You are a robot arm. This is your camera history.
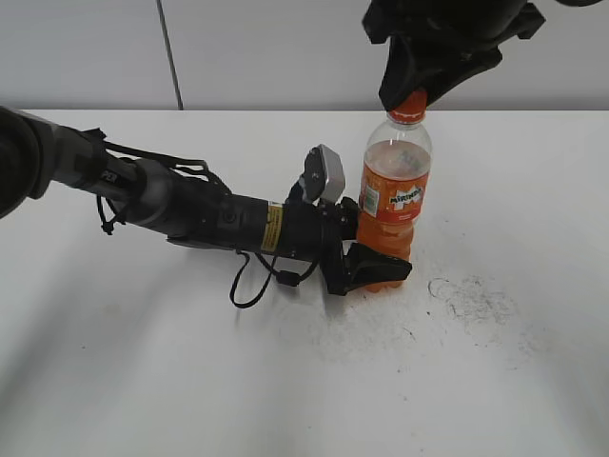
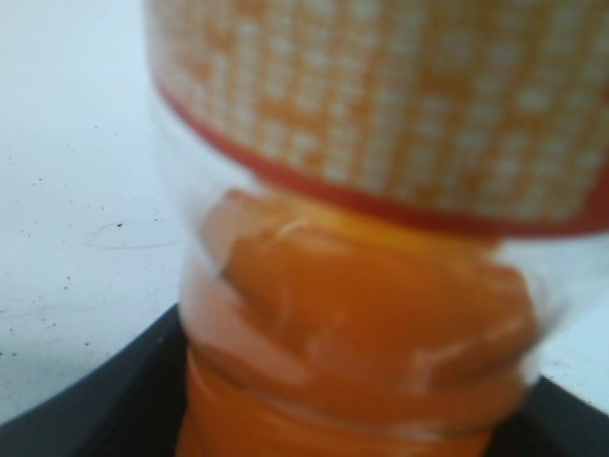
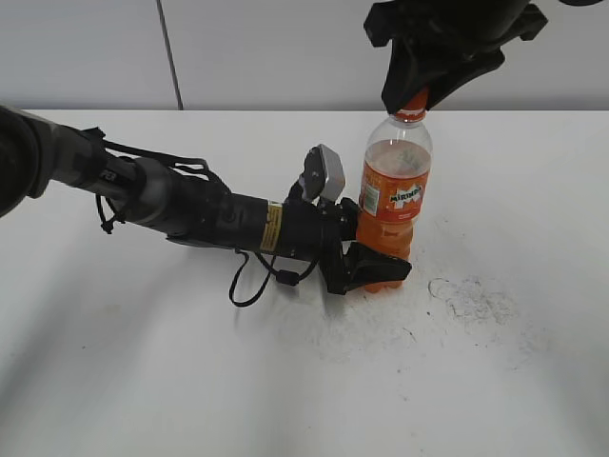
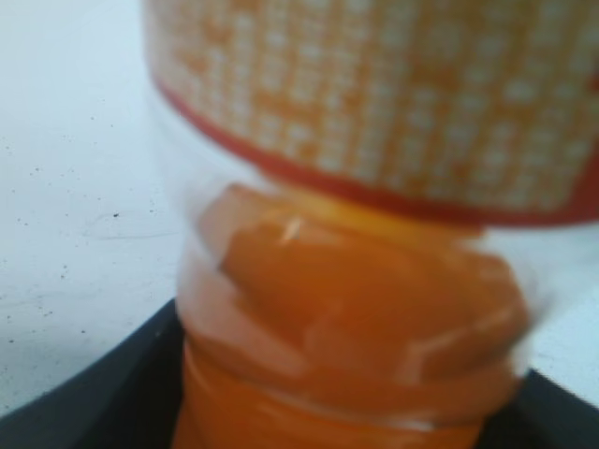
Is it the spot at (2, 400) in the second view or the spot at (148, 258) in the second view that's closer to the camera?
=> the spot at (2, 400) in the second view
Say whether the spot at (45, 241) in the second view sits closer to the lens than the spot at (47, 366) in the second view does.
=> no
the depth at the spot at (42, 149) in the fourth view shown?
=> 17.8 centimetres
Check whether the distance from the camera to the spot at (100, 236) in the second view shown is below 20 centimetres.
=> yes
